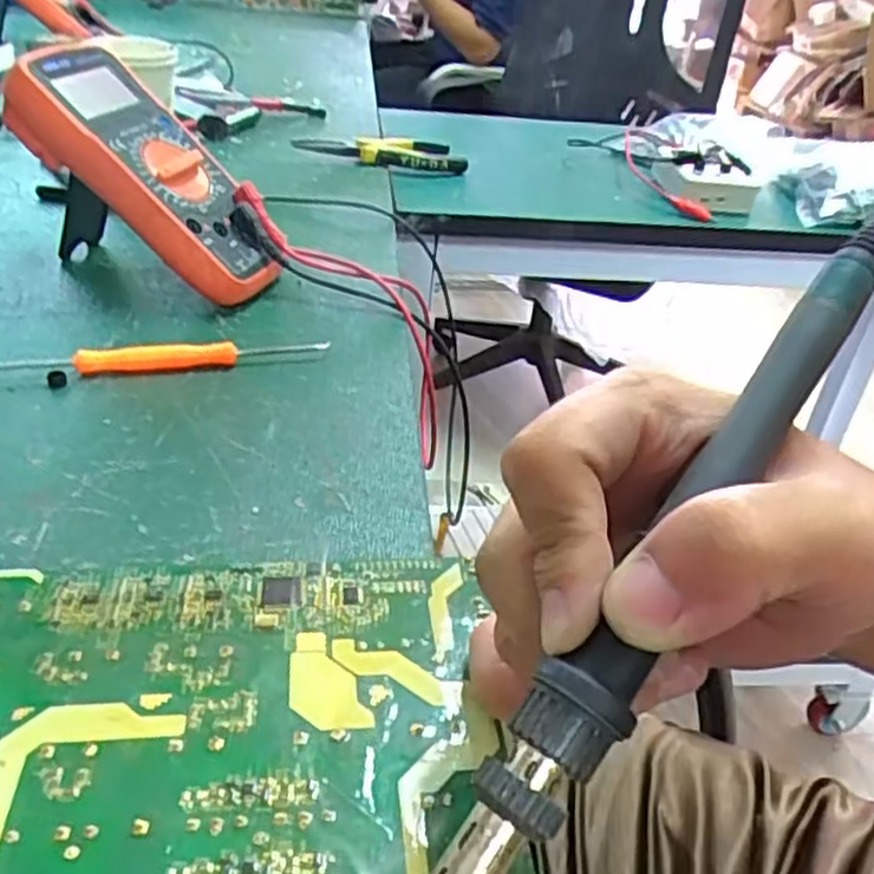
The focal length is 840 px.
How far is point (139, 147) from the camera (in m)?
0.471
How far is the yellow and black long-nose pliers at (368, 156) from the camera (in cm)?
76.2
